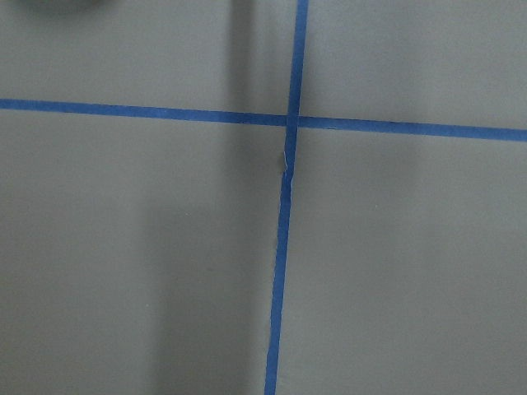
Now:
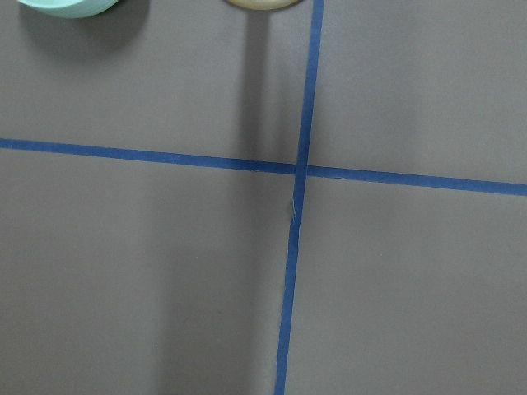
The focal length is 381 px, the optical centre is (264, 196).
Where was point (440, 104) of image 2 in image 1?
[435, 49]
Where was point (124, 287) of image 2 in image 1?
[113, 247]
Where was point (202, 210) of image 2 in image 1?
[191, 165]
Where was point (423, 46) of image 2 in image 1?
out of view
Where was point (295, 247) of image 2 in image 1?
[287, 201]
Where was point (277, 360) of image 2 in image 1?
[271, 316]
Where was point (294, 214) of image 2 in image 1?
[286, 167]
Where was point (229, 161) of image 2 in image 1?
[217, 114]
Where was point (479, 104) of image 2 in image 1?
[476, 48]
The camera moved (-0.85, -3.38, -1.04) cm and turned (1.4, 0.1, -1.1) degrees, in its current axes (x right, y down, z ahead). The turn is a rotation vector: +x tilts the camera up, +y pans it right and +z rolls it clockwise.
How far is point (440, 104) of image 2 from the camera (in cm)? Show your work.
In image 1: (435, 49)
Lens distortion: small
Without the rotation = (435, 49) rotated by (-1.4, -0.1, 1.1) degrees = (435, 63)
Disparity in y = 63 - 104 = -41 px
Pixels from centre = 63 - 196 = -133 px
Depth = (focal length · move down - pixels from centre · move ahead) / disparity = (381 · (-3.38) - (-133) · (-1.04)) / (-41) = (-1287.78 - 138.32) / (-41) = -1426.1 / (-41) = 34.8 cm
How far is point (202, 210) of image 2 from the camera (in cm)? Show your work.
In image 1: (191, 165)
Lens distortion: small
Without the rotation = (191, 165) rotated by (-1.4, -0.1, 1.1) degrees = (191, 173)
Disparity in y = 173 - 210 = -37 px
Pixels from centre = 173 - 196 = -23 px
Depth = (focal length · move down - pixels from centre · move ahead) / disparity = (381 · (-3.38) - (-23) · (-1.04)) / (-37) = (-1287.78 - 23.92) / (-37) = -1311.7 / (-37) = 35.5 cm
